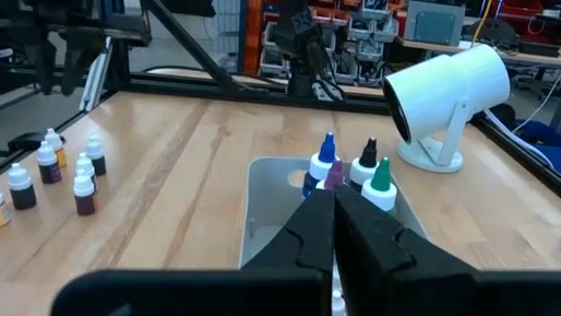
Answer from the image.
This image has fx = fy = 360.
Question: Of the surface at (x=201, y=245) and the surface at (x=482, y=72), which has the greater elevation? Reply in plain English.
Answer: The one that's higher is the surface at (x=482, y=72).

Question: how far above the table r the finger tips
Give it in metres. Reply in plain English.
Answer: The fingertips are 0.190 m off the table.

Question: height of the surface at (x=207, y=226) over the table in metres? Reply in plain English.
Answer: Measured up from the table, the surface at (x=207, y=226) is at 0.000 m.

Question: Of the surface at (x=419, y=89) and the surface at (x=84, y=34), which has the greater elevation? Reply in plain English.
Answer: The one that's higher is the surface at (x=84, y=34).

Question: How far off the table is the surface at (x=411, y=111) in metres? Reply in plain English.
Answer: The surface at (x=411, y=111) is 0.092 m above the table.

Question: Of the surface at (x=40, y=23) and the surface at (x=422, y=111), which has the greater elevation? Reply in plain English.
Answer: Of the surface at (x=40, y=23) and the surface at (x=422, y=111), the surface at (x=40, y=23) is higher.

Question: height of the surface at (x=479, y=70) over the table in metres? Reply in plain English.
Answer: Relative to the table, the height of the surface at (x=479, y=70) is 0.154 m.

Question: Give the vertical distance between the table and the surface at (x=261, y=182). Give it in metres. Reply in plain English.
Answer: Measured up from the table, the surface at (x=261, y=182) is at 0.059 m.

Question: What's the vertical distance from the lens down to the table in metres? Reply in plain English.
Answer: The camera is 0.253 m above the table.

